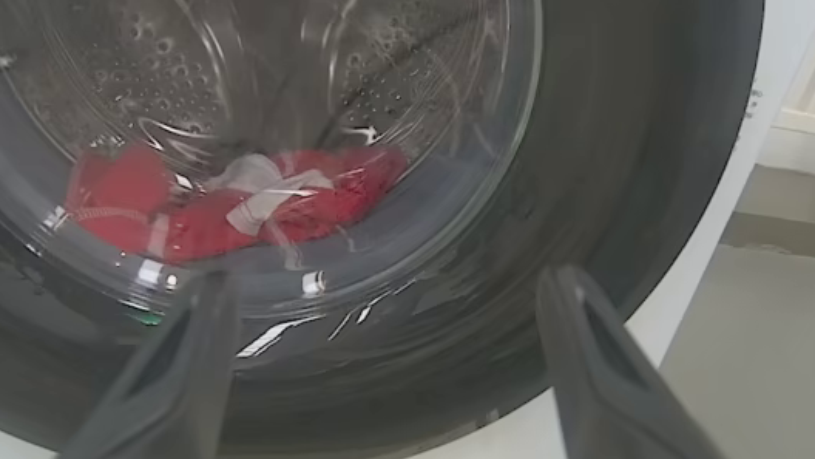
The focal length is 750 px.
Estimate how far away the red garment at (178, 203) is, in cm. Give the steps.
Physical size ≈ 18.5 cm
Edges: (68, 202), (372, 205)
Size in pixels = √((372 - 68)² + (205 - 202)²) = 304 px
Distance from the camera = focal length · physical size / size in pixels = 750 · 18.5 / 304 = 45.6 cm
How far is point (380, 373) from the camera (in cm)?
43.0
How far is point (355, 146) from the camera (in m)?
0.49
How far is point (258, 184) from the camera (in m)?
0.51
